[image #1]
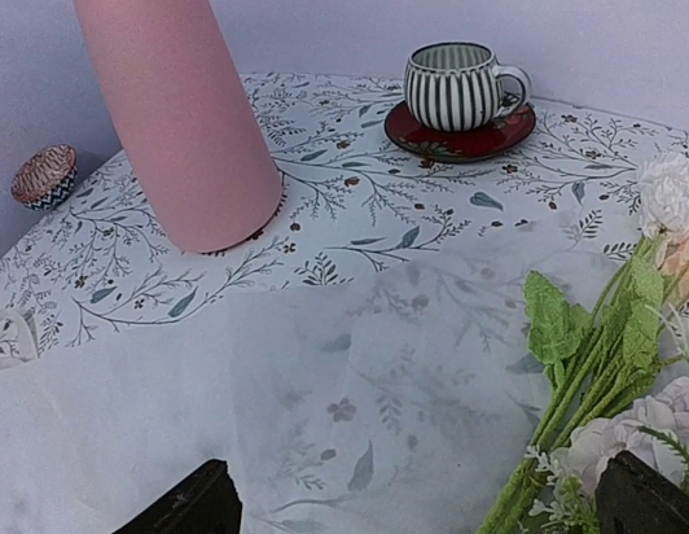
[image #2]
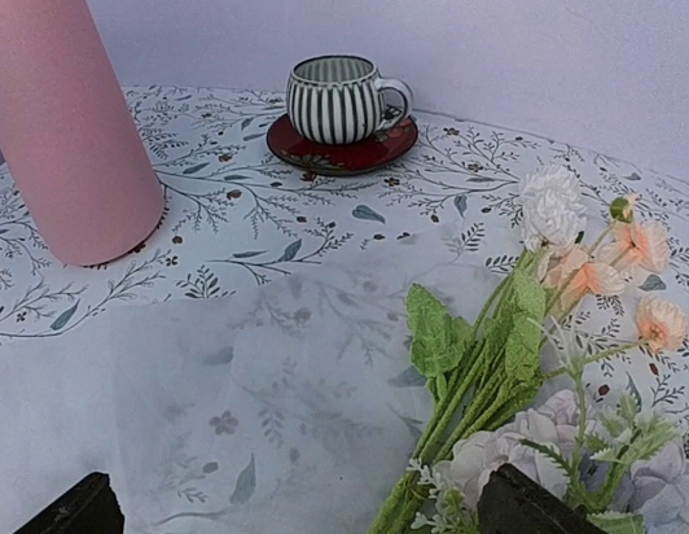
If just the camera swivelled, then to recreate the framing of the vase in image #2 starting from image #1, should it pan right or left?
right
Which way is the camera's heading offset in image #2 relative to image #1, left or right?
right
